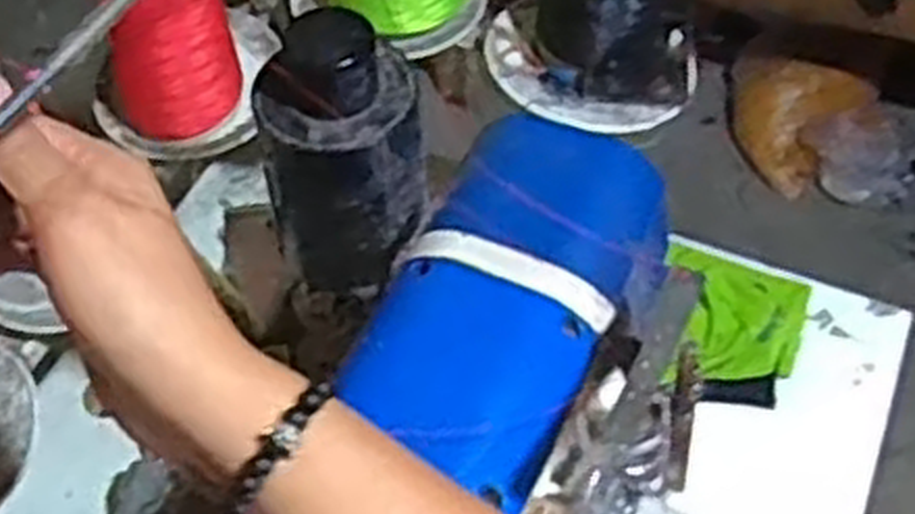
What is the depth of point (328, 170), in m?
0.515
